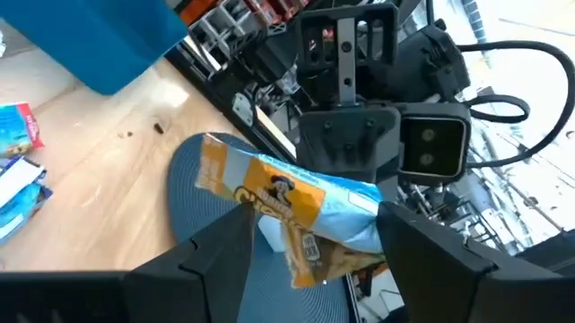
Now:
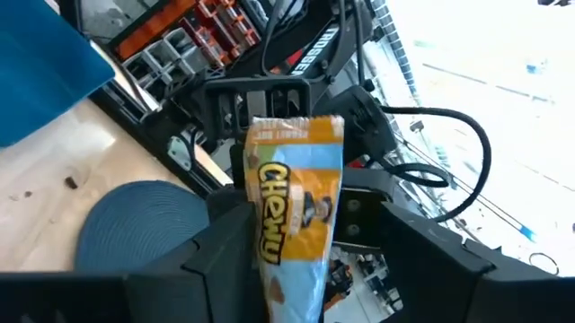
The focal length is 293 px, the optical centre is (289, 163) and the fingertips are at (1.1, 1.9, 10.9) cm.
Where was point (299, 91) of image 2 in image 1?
[385, 20]
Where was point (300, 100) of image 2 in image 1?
[384, 30]
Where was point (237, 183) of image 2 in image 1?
[321, 106]
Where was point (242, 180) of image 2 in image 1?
[327, 103]
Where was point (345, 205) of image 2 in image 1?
[419, 136]
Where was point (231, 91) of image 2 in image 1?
[319, 24]
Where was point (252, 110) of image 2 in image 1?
[342, 39]
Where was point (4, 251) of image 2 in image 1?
[118, 177]
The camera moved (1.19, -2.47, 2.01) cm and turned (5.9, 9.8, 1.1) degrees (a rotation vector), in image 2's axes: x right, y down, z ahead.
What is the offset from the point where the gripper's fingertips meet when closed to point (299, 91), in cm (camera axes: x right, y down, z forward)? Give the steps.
Match in image 1: (385, 20)
Lens distortion: small
Corrected for the turn = (385, 20) rotated by (-5.9, -9.8, -1.1) degrees = (327, 59)
Parallax in y = 59 - 91 = -32 px
Pixels from centre = 59 - 163 = -104 px
Depth = (focal length * move down - pixels from centre * move ahead) / parallax = (293 * (-2.47) - (-104) * 2.01) / (-32) = (-723.71 - (-209.04)) / (-32) = -514.67 / (-32) = 16.1 cm
Right of the camera = (x - centre x) * depth / focal length = (299 - 289) * 16.1 / 293 = 0.5 cm
Down from the camera = (y - centre y) * depth / focal length = (91 - 163) * 16.1 / 293 = -4.0 cm
Offset = (right, down, depth) - fingertips = (0.5, -4.0, 16.1) - (1.1, 1.9, 10.9) = (-0.6, -5.9, 5.2) cm
Would the fingertips close on that exact spot? no
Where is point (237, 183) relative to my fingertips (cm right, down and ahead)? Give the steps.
Match in image 1: (321, 106)
Lens distortion: small
Corrected for the turn = (321, 106) rotated by (-5.9, -9.8, -1.1) degrees = (270, 137)
Parallax in y = 137 - 183 = -46 px
Pixels from centre = 137 - 163 = -26 px
Depth = (focal length * move down - pixels from centre * move ahead) / parallax = (293 * (-2.47) - (-26) * 2.01) / (-46) = (-723.71 - (-52.26)) / (-46) = -671.45 / (-46) = 14.6 cm
Right of the camera = (x - centre x) * depth / focal length = (237 - 289) * 14.6 / 293 = -2.6 cm
Down from the camera = (y - centre y) * depth / focal length = (183 - 163) * 14.6 / 293 = 1.0 cm
Offset = (right, down, depth) - fingertips = (-2.6, 1.0, 14.6) - (1.1, 1.9, 10.9) = (-3.7, -0.9, 3.7) cm
Would the fingertips close on that exact spot? no
